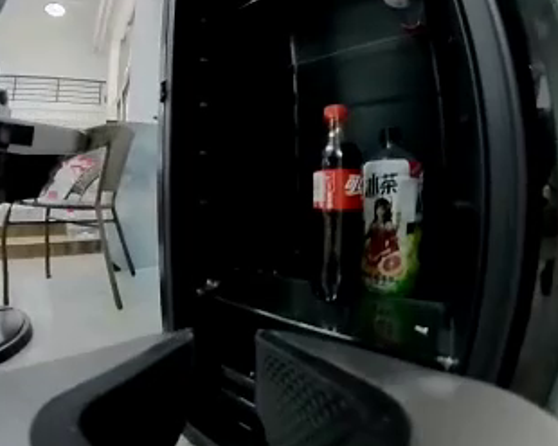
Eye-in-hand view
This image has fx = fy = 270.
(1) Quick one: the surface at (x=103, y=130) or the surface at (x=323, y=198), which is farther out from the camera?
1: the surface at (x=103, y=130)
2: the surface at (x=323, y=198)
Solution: 1
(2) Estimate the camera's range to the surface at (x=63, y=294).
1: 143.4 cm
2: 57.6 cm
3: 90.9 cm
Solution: 3
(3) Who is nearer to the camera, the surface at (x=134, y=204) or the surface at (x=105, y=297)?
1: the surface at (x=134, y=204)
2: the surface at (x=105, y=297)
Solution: 2
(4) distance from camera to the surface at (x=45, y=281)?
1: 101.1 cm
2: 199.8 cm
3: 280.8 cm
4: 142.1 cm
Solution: 1
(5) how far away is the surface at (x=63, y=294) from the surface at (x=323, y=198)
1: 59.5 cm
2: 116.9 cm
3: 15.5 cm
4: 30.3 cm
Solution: 2
